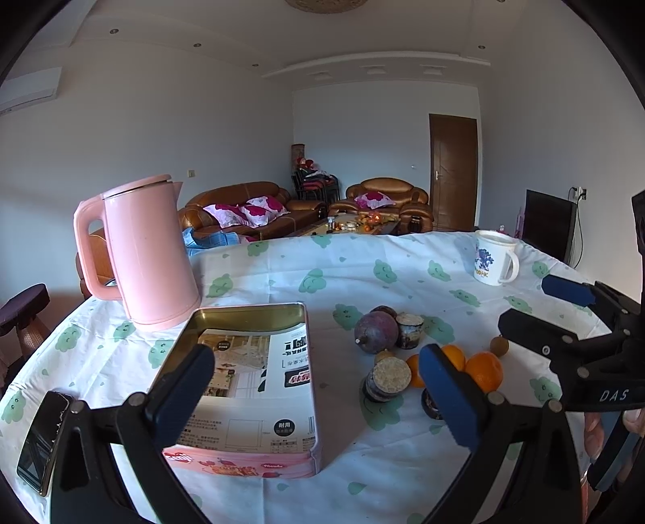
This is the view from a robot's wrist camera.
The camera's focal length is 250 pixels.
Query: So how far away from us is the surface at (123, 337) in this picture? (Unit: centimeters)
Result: 29.5
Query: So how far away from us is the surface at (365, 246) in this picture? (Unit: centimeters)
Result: 50.2
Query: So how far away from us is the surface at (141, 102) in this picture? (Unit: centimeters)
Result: 159.6
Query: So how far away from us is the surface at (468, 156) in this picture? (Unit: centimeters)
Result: 331.6
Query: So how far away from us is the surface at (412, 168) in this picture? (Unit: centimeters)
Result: 377.4
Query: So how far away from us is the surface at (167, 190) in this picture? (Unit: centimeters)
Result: 29.9
